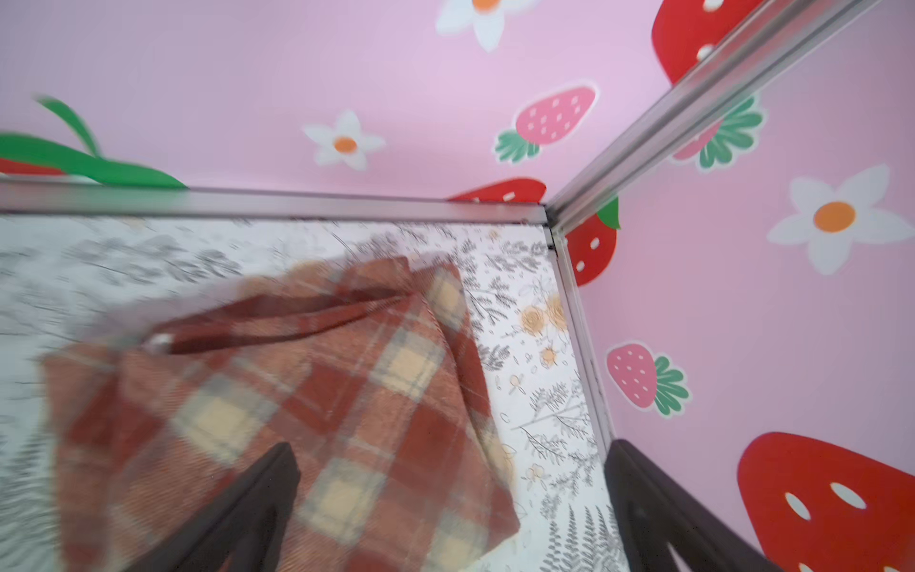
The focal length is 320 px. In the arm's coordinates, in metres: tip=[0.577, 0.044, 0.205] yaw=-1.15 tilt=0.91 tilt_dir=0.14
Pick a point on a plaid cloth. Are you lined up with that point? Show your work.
Plaid cloth: pixel (335, 364)
Spot straight below the gripper: (376, 439)
Offset right in the image ≈ -0.033 m
Offset up in the image ≈ 0.049 m
Image right, in the arm's axes = (cos(yaw), sin(yaw)) = (cos(-1.15), sin(-1.15)) = (0.408, -0.913)
Image up, in the arm's axes = (-sin(yaw), cos(yaw)) = (0.913, 0.408)
Move = offset right * image right + offset up * image up = -0.033 * (0.408, -0.913) + 0.049 * (0.913, 0.408) = (0.031, 0.050) m
Goal = tip + move = (0.577, 0.044) + (0.031, 0.050) = (0.608, 0.094) m
Length of the move = sqrt(0.031^2 + 0.050^2) = 0.059 m
Lined up (within 0.02 m)? 0.059 >= 0.02, so no
